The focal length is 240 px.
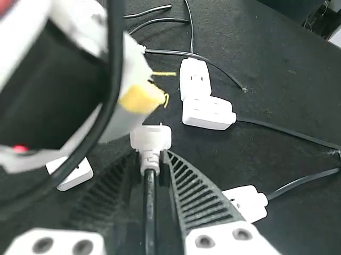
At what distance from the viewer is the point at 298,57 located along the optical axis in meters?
0.335

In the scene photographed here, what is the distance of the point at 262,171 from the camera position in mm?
244

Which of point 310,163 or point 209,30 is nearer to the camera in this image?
point 310,163

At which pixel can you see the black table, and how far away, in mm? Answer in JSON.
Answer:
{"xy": [277, 64], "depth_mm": 322}

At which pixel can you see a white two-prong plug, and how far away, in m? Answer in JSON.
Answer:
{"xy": [152, 139], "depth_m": 0.135}

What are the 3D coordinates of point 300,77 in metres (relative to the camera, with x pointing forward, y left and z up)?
(0.317, -0.173, 0.061)

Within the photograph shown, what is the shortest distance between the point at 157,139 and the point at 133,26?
222mm

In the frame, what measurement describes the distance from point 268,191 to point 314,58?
0.722 ft

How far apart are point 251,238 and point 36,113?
0.075m

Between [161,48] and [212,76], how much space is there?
0.072 m

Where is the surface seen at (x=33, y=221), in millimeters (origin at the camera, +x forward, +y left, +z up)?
(189, 104, -76)

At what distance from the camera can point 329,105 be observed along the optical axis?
0.992ft

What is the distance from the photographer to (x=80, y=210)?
0.281 feet

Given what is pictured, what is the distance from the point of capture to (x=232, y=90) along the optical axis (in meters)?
0.288

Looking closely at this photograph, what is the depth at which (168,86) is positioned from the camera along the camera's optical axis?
0.901 feet

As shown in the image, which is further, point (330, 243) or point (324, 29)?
point (324, 29)

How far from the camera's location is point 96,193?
95 mm

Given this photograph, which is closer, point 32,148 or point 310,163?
point 32,148

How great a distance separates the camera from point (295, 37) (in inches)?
14.02
